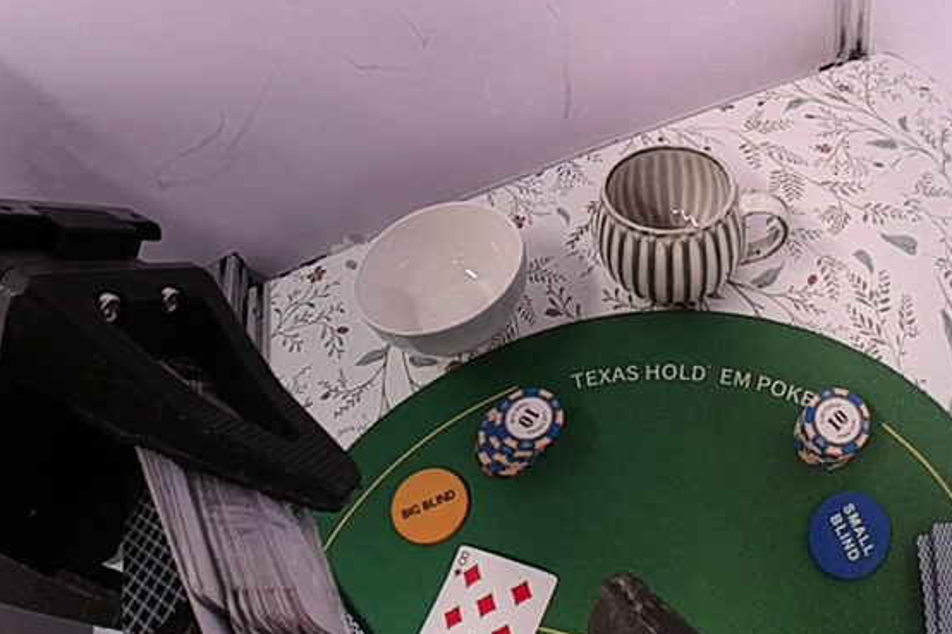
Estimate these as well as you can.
In a camera coordinate system whose z axis points into the scene, would the striped cup sit at a lower z than the blue disc near (849, 524)?
no

If I exchange the positions of the striped cup and the blue disc near (849, 524), which way does the striped cup travel in this photo, right or left?
right

With the camera held level facing north, which way from centre lies the striped cup, west or east?
east

If the gripper drifted off the orange disc near (430, 507) and ended up over the blue disc near (849, 524), which way did it drift, right or left?
right

If a scanner read this picture from top to bottom, which of the striped cup or the blue disc near (849, 524) would get scanned first?
the striped cup

Suppose the blue disc near (849, 524) and the striped cup traded spots. Would the blue disc near (849, 524) then be farther from the camera than the striped cup?
yes

